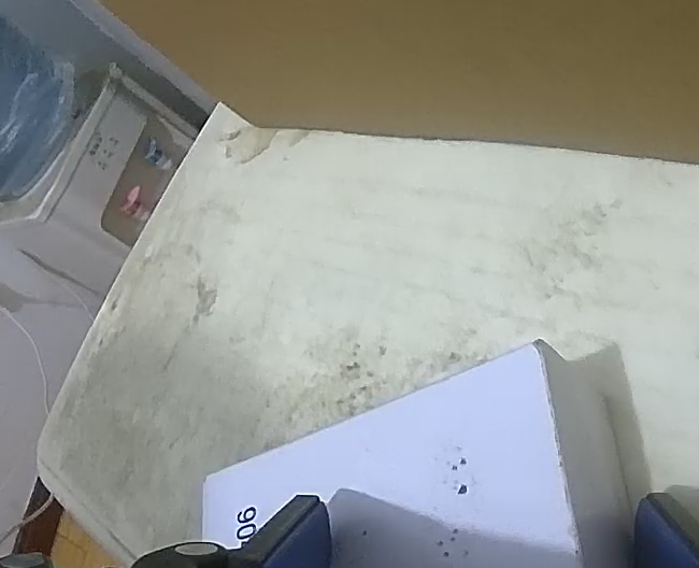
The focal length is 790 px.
Is pixel column 602, row 436 more than 0.3 m from where the picture was taken? (Y/N)
N.

how about pixel column 469, row 158, is it farther than 0.5 m from the camera
(Y/N)
N.

What's the distance to pixel column 236, row 1 from the camera position? Answer in a sentence.
From where the picture was taken, pixel column 236, row 1 is about 0.231 m away.

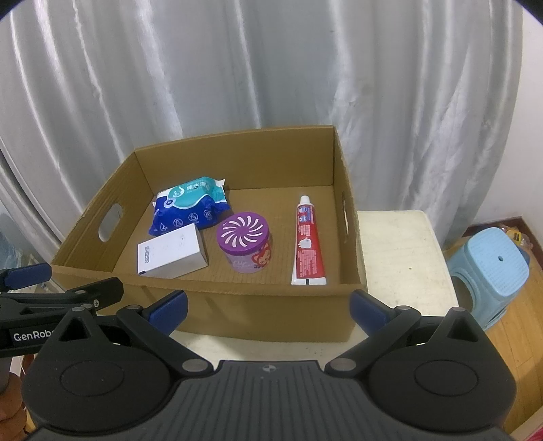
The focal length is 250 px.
Is pixel column 117, row 244 more than 0.5 m from where the picture was taken? (Y/N)
N.

how about pixel column 268, row 159, is it farther than 0.7 m from the camera
(Y/N)
N.

What's the distance to pixel column 141, row 329 from the camera position? Answer in a sentence.
From where the picture was taken, pixel column 141, row 329 is about 0.069 m away.

